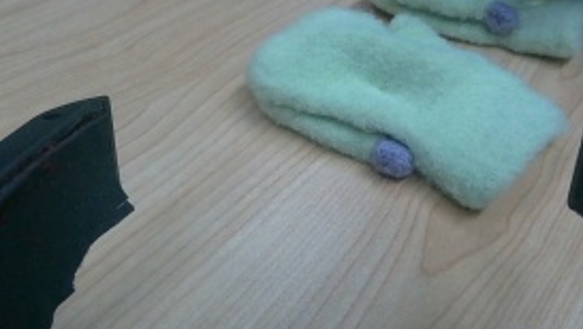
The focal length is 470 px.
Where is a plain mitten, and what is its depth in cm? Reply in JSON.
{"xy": [404, 101], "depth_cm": 17.5}
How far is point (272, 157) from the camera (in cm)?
17.7
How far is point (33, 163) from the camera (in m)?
0.07
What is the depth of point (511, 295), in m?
0.13
